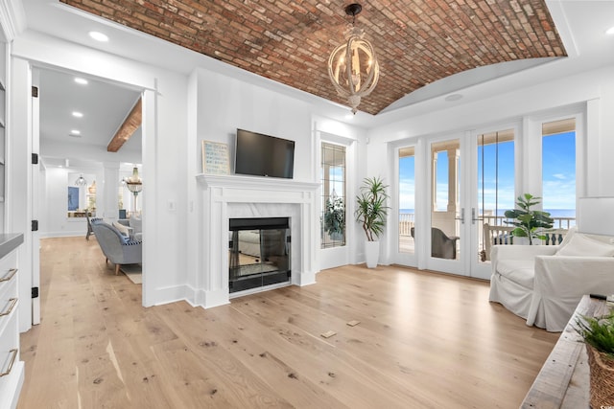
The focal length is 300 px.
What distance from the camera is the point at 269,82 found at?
388 cm

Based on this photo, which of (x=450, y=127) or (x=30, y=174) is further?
(x=450, y=127)

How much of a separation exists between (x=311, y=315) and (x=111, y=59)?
337 centimetres

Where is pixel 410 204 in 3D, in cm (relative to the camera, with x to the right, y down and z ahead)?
(189, 0, 548)

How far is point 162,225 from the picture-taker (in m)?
3.40

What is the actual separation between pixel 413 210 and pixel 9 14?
550 centimetres

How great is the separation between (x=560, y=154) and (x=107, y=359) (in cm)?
535

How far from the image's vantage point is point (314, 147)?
509 centimetres

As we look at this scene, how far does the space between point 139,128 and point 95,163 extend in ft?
18.2

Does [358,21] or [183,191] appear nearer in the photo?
[358,21]

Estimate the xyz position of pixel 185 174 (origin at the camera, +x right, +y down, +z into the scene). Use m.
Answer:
(-1.45, -0.36, 3.57)

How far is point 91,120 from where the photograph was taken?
6266mm

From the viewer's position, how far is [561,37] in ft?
9.50

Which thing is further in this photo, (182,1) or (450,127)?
(450,127)

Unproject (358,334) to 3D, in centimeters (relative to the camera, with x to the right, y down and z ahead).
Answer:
(44, 113, 257)

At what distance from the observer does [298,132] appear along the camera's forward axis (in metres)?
4.35

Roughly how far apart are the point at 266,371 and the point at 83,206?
13008 millimetres

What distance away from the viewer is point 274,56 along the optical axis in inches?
134

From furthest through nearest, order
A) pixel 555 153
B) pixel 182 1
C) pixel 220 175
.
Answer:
pixel 555 153
pixel 220 175
pixel 182 1

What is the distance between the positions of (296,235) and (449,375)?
2624 mm

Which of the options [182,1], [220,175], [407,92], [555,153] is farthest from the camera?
[407,92]

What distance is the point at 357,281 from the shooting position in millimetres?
4422

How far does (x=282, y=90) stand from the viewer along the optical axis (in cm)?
412
